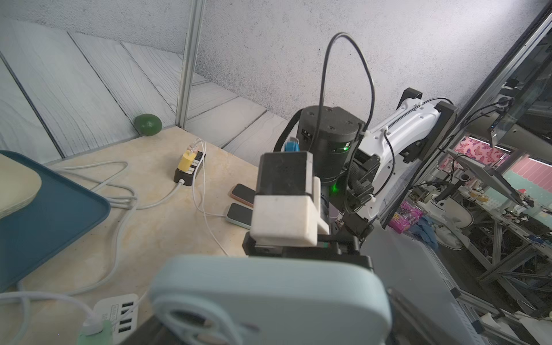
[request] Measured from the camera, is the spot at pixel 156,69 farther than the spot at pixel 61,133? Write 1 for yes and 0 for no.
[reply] 1
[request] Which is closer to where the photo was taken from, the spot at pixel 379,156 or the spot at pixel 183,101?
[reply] The spot at pixel 379,156 is closer.
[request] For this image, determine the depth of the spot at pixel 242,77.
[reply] It's about 32.4 inches away.
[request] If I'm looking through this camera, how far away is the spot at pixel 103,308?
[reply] 10.8 inches.
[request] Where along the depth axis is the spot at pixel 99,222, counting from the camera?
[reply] Close to 13.6 inches.
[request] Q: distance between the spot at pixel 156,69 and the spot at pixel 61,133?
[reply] Somewhere around 13.6 inches.
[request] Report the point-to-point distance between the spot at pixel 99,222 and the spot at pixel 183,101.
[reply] Estimated: 21.7 inches.
